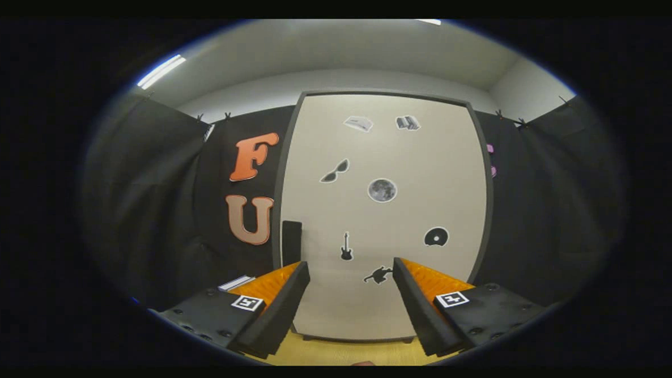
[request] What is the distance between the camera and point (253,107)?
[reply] about 150.7 centimetres
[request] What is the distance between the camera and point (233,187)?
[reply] about 100.1 centimetres
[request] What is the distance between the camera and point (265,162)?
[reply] about 97.7 centimetres
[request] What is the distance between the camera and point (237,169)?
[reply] about 101.6 centimetres
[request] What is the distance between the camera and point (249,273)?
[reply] about 91.3 centimetres
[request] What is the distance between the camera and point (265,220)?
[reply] about 91.7 centimetres
